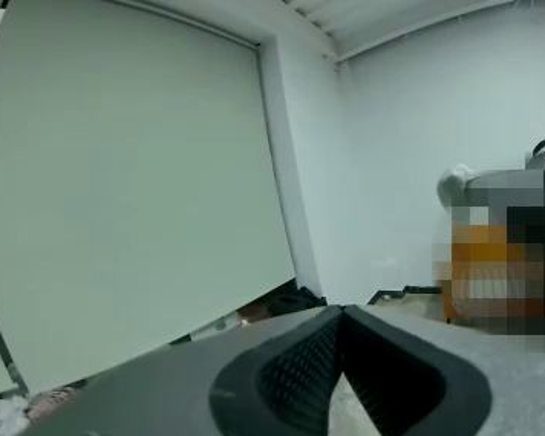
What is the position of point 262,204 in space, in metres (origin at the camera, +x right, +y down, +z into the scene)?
(-0.073, -0.098, 1.689)

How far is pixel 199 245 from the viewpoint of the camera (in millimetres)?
1360

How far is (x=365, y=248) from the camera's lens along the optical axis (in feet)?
7.30

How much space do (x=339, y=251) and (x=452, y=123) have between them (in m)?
1.57

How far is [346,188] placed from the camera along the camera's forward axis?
6.799 feet

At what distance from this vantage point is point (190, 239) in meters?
1.33

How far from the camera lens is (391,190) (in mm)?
2091

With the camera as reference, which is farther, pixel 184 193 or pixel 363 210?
pixel 363 210

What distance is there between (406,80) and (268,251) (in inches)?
79.89

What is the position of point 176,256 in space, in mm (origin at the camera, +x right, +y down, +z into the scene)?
(-518, 208, 1268)

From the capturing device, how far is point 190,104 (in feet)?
4.39

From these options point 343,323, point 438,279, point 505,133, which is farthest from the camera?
point 438,279

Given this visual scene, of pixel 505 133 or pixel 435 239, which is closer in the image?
pixel 505 133

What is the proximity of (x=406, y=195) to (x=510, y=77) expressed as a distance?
150.1 cm

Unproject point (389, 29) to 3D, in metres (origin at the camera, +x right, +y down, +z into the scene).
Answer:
(1.018, -1.808, 1.581)

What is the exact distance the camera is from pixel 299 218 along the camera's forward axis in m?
1.72

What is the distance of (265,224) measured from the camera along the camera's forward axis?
1.69 metres

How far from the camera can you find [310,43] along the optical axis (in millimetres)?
1804

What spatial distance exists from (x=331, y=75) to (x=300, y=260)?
185.8 centimetres

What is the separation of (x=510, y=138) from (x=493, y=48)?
86.3 cm

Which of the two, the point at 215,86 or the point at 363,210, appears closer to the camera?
the point at 215,86

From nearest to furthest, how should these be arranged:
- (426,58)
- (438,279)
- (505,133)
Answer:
(505,133), (426,58), (438,279)

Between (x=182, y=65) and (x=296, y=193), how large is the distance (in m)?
1.16
